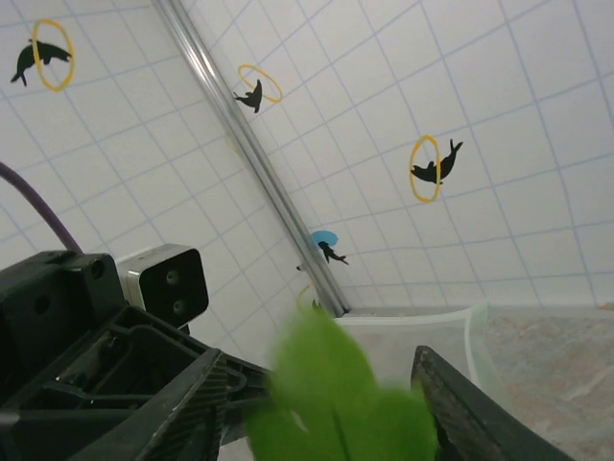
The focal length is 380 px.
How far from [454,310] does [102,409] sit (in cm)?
63.2

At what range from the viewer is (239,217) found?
747 millimetres

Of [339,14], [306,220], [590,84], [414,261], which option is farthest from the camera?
[306,220]

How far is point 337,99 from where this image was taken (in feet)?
1.97

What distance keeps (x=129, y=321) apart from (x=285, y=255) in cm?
65.1

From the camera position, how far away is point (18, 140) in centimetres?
53.3

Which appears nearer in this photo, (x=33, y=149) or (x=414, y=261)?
(x=33, y=149)

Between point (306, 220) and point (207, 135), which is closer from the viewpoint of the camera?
point (207, 135)

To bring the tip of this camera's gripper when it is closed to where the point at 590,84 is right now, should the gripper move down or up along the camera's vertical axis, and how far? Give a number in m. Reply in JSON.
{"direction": "up", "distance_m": 0.190}

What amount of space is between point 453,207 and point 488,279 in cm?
13.2

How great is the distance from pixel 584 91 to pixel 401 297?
0.46 meters

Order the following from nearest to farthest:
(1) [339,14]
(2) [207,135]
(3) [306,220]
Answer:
(1) [339,14] → (2) [207,135] → (3) [306,220]

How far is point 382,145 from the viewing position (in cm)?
59.2

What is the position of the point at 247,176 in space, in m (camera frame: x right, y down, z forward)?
(-0.130, -0.112, 0.770)

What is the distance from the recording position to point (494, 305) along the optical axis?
0.59 meters

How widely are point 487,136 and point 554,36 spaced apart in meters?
0.13

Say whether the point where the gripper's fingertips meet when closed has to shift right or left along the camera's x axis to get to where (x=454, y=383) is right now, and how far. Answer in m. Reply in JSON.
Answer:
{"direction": "right", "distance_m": 0.025}

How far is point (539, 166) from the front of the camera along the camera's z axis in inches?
18.24

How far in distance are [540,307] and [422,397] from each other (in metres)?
0.55

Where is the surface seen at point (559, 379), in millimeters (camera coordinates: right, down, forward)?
(278, 166, 414)

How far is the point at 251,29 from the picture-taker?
633 millimetres

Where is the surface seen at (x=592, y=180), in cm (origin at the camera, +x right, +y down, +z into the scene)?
(33.0, -6.0, 43.5)

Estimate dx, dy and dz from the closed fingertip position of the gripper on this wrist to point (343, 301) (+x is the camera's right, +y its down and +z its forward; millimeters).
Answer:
(74, 124, 759)

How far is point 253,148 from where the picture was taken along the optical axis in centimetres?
76.1

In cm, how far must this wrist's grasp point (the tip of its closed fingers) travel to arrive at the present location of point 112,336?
9.2

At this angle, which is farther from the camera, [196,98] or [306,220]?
[306,220]

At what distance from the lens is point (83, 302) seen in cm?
14.3
